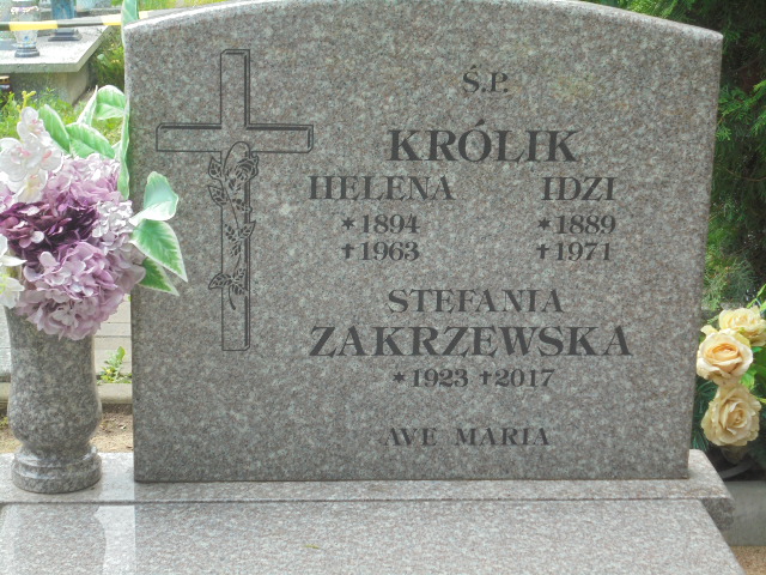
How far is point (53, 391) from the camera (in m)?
2.104
